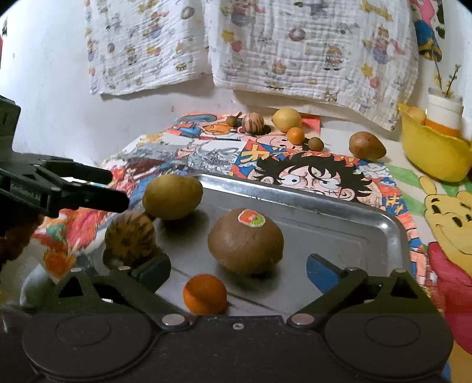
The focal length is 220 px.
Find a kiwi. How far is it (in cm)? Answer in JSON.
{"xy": [250, 247], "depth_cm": 16.6}
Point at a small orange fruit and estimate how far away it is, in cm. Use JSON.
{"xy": [203, 291], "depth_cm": 15.0}
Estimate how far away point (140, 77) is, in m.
0.536
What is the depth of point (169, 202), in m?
0.226
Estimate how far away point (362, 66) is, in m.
0.339
